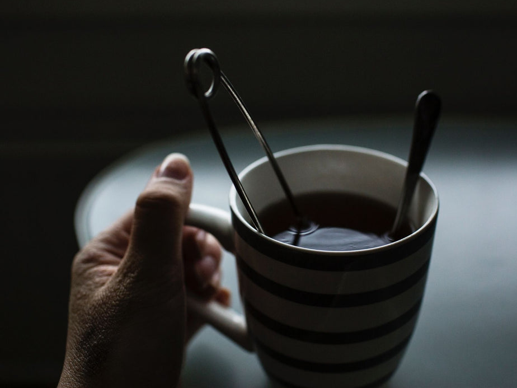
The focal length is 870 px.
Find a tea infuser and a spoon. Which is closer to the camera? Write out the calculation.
Tea infuser: pixel (216, 136), depth ≈ 32.4 cm
Spoon: pixel (417, 152), depth ≈ 37.1 cm
Depths: 32.4 < 37.1
Closer to the camera: tea infuser
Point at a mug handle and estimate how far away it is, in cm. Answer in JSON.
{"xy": [214, 308], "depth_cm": 40.9}
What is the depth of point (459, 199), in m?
0.528
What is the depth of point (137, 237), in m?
0.381
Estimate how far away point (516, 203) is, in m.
0.521
